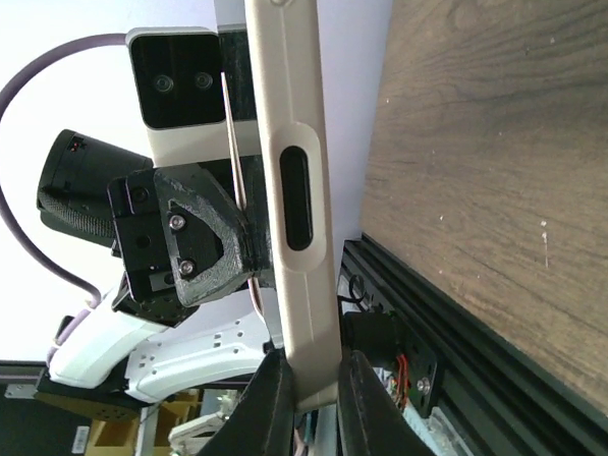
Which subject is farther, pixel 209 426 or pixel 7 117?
pixel 209 426

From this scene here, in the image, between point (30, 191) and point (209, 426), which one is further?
point (209, 426)

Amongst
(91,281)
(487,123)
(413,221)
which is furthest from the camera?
(91,281)

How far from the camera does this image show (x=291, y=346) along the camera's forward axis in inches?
3.19

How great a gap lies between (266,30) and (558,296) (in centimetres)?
26.0

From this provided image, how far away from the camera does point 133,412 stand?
17.92 inches

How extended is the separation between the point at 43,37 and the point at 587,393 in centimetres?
78.5

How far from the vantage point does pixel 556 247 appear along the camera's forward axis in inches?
10.02

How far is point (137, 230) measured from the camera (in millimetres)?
195

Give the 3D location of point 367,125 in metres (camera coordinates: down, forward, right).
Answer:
(-0.184, 0.713, 0.113)

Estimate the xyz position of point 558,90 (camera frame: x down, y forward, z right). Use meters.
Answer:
(-0.094, 0.266, 0.173)

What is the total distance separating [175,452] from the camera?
4.127ft

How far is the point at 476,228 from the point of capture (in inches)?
13.52

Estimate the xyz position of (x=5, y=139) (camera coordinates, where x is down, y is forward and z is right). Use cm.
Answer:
(-14.1, 63.6, -47.8)

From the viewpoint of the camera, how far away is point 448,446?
344mm

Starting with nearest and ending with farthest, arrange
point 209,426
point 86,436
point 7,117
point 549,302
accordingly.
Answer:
point 549,302 → point 7,117 → point 86,436 → point 209,426

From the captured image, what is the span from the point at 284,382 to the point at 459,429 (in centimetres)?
32.8

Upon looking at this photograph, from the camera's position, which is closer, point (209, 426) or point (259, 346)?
point (259, 346)

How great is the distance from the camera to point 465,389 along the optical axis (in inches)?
13.13

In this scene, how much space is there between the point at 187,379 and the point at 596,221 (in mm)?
401

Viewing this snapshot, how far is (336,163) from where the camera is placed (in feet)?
2.366

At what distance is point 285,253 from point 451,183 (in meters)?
0.352

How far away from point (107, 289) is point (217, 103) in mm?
639
